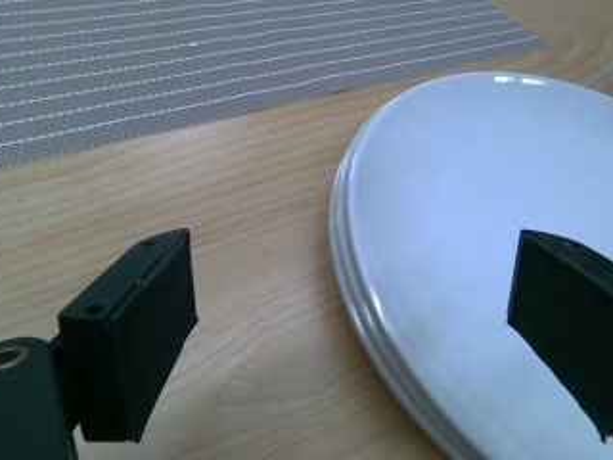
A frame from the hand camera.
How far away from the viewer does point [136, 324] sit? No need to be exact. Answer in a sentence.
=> It's about 70 mm away.
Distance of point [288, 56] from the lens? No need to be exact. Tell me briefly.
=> Somewhere near 239 mm.
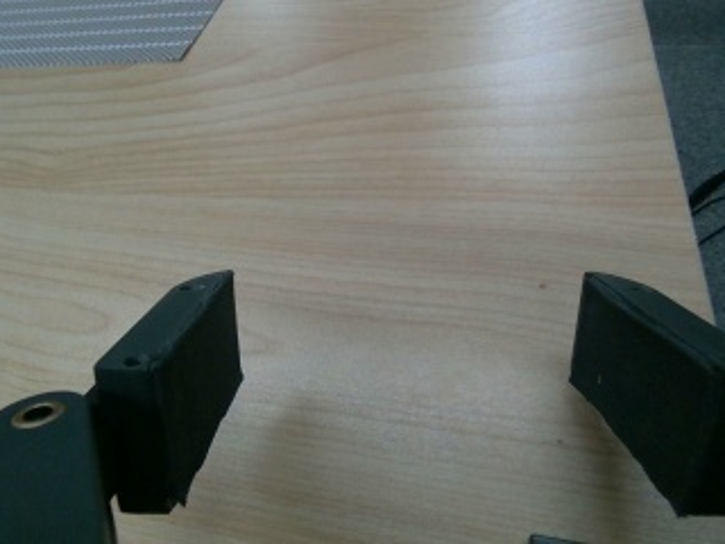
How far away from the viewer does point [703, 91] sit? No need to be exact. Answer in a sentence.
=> It's about 1055 mm away.
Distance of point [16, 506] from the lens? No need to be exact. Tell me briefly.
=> Somewhere near 50 mm.
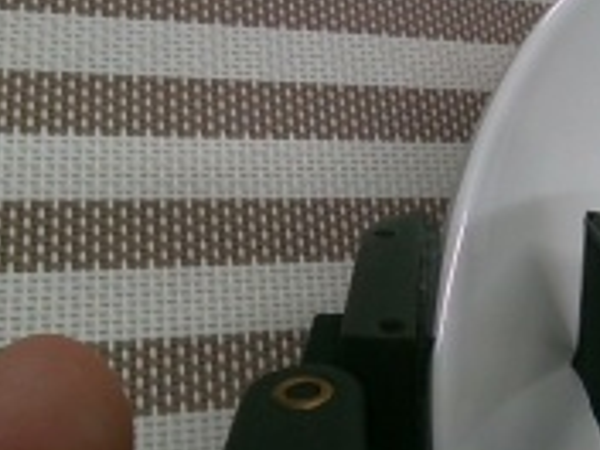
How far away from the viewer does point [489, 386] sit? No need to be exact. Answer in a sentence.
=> It's about 91 mm away.
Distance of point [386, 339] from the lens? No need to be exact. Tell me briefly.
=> Somewhere near 74 mm.
